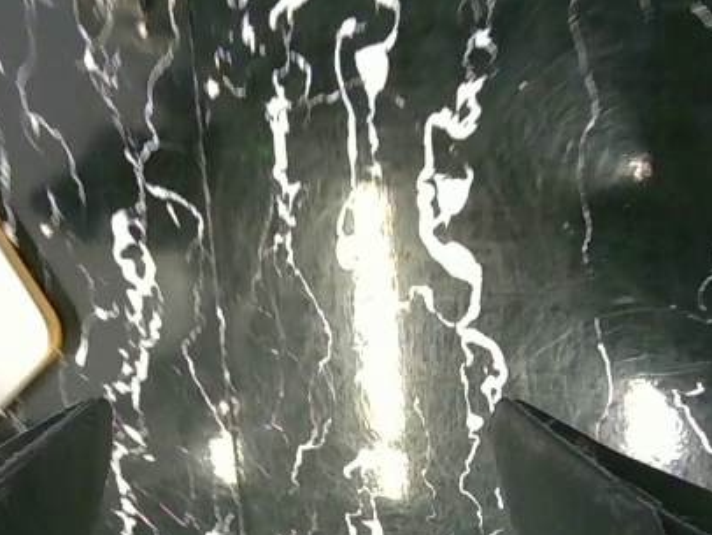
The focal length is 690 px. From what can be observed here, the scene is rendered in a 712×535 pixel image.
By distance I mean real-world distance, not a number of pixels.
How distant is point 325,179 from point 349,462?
0.440ft

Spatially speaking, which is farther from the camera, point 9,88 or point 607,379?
point 9,88

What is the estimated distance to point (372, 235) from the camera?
1.000 feet

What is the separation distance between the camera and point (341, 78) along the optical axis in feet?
0.98

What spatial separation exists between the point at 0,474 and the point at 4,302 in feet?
1.14

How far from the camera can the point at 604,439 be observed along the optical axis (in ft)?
0.92

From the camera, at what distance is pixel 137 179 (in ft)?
1.15

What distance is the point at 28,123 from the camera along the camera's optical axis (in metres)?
0.37

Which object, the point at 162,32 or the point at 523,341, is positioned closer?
the point at 523,341

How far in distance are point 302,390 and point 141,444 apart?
0.12 metres

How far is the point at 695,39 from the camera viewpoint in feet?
0.82

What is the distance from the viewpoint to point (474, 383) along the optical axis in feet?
0.97

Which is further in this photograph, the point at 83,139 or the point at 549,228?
the point at 83,139

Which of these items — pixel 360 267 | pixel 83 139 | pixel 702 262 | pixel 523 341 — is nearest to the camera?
pixel 702 262

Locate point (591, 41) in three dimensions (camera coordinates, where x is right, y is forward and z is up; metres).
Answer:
(0.085, 0.261, 0.081)

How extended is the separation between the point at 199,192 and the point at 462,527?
0.20 metres

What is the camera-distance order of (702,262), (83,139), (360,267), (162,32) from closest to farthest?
(702,262), (360,267), (162,32), (83,139)

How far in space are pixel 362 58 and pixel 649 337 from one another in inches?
6.30

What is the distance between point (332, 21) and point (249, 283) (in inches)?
4.84

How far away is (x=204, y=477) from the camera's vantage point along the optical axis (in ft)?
1.19

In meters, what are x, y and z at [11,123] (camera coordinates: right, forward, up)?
(-0.193, 0.378, 0.081)

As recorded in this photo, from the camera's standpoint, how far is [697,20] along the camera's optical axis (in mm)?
248

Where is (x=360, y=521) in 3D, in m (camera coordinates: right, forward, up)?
(0.002, 0.329, -0.125)
